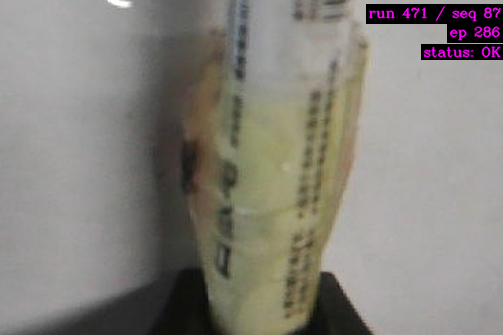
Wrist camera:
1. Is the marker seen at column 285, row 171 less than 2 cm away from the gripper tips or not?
nope
